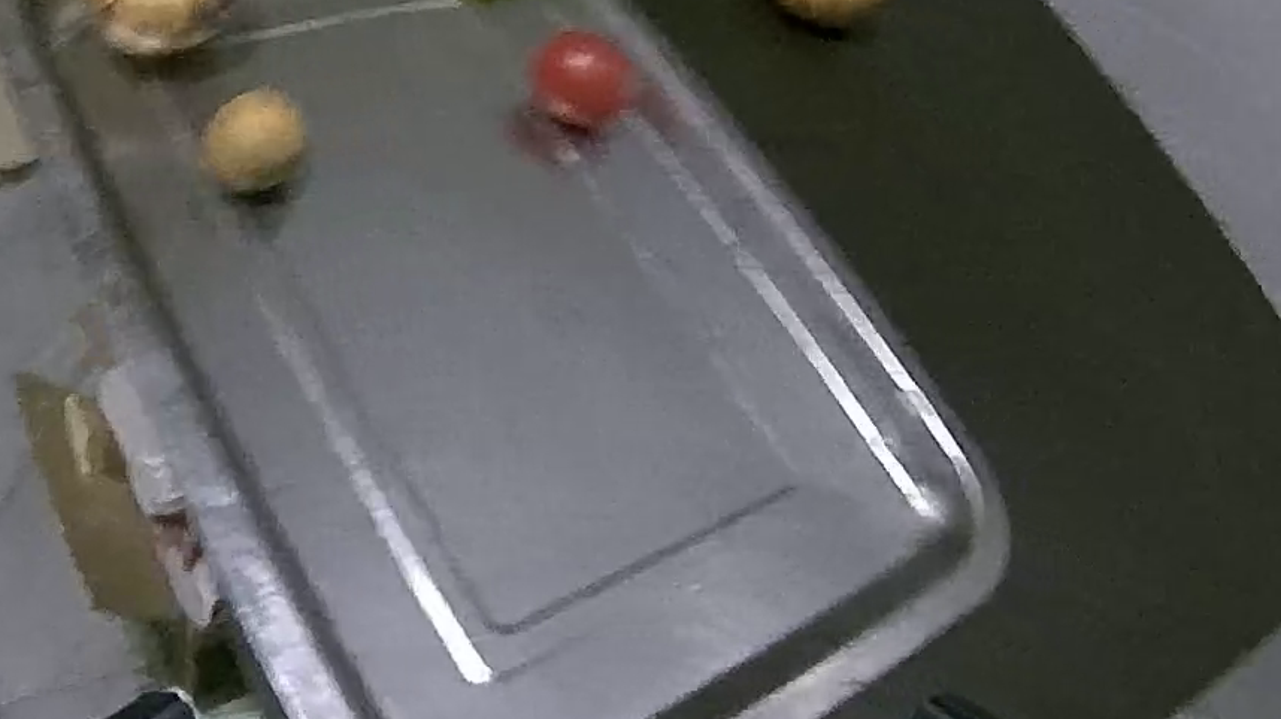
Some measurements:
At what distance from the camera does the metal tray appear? About 281 millimetres
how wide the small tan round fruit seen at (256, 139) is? About 28 millimetres
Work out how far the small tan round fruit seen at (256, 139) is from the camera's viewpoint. About 274 millimetres
